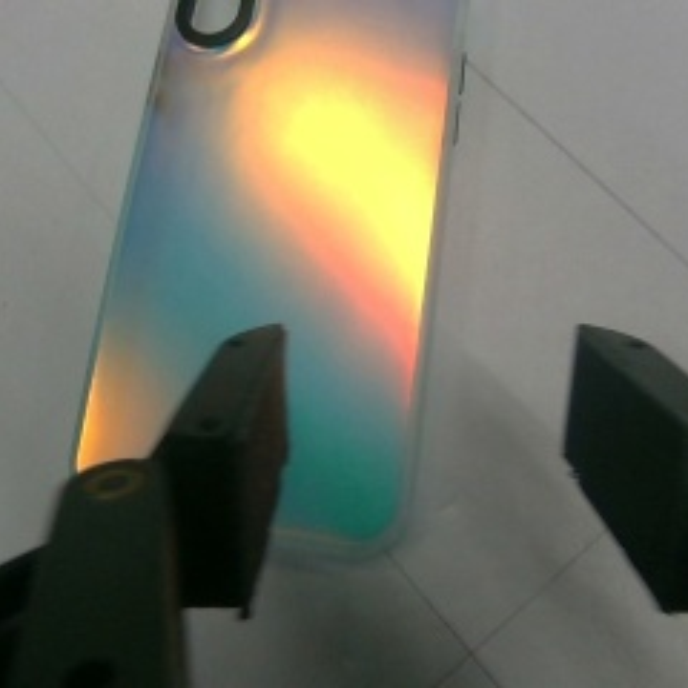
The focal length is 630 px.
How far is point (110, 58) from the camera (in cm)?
16.5
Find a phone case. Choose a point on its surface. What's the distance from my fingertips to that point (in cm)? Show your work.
Where the fingertips would meet: at (420, 379), depth ≈ 11.2 cm
Phone case: at (282, 222), depth ≈ 15.0 cm
Ahead = object depth - fingertip depth = 15.0 - 11.2 = 3.8 cm
Right of the fingertips ≈ -3.0 cm
Down from the fingertips ≈ -3.6 cm
Total distance = sqrt(ahead^2 + right^2 + down^2) = sqrt(3.8^2 + (-3.0)^2 + (-3.6)^2) = 6.0 cm
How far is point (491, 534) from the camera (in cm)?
13.2
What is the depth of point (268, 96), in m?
0.16
